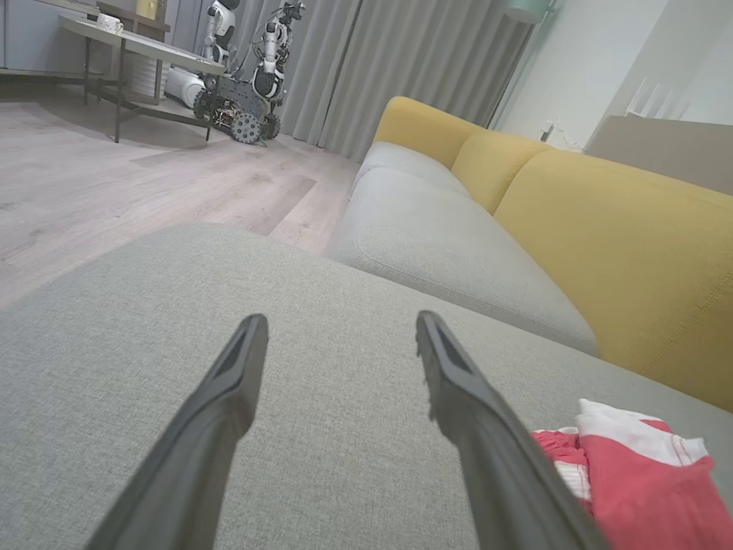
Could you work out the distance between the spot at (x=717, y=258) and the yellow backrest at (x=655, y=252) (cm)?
12.1
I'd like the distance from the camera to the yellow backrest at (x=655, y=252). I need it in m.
0.792
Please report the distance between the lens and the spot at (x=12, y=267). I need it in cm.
78.8
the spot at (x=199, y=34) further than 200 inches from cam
No.
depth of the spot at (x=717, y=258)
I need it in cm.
67.5
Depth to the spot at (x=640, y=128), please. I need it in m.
1.508
